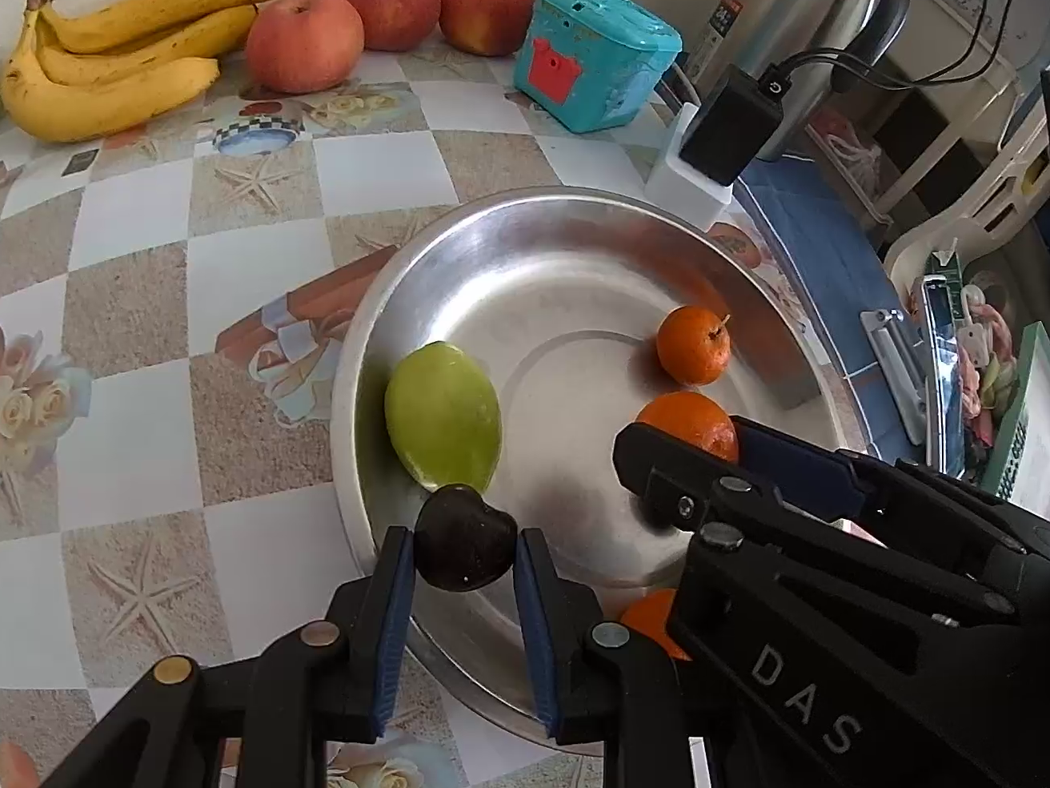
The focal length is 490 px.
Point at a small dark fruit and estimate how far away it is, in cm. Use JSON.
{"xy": [465, 542], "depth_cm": 11.6}
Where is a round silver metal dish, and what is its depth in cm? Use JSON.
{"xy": [554, 286], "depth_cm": 21.8}
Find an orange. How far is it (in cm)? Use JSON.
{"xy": [691, 340], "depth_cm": 19.6}
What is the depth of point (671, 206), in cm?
26.3
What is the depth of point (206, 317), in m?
0.182
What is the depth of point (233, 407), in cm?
17.3
